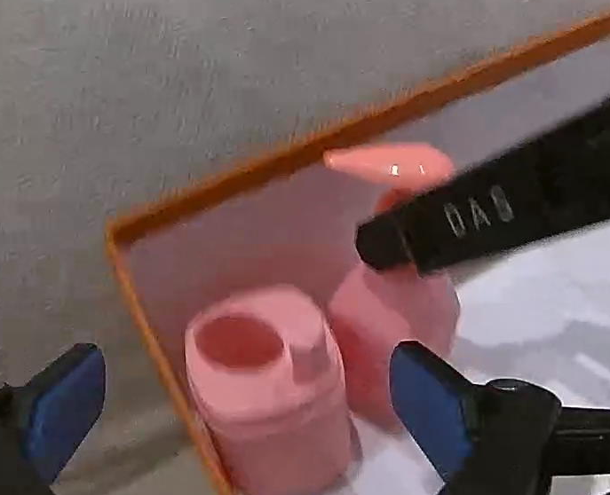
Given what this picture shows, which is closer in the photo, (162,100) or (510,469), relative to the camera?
(510,469)

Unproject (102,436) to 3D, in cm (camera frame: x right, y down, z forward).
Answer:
(-8.7, 8.4, 27.3)

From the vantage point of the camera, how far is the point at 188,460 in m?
0.27

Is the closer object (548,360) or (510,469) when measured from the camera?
(510,469)

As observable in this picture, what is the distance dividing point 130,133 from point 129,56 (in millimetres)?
28

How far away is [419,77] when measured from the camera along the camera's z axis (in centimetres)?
27.2

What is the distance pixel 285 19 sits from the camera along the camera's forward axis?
0.24 meters

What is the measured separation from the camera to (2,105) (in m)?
0.21

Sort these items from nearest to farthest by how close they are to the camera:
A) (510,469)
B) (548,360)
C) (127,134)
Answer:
(510,469) → (127,134) → (548,360)

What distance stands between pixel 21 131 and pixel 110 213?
4.6 centimetres

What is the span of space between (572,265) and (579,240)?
0.058 ft

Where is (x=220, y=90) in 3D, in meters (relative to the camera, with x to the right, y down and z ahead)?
(-0.031, -0.058, 0.241)

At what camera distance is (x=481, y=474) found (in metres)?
0.08

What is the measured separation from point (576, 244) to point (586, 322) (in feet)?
0.15

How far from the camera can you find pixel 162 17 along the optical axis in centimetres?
22.2

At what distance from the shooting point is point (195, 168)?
247 mm

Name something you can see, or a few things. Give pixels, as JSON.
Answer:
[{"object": "open-topped pink jar", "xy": [267, 396]}]

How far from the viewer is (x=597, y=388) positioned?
26.0cm
